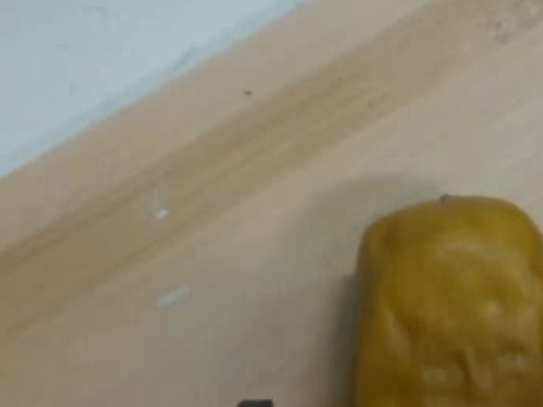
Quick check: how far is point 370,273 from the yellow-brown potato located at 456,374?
37 millimeters
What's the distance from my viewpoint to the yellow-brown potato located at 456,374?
227 millimeters
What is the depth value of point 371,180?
293 millimeters
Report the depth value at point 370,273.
249 millimeters
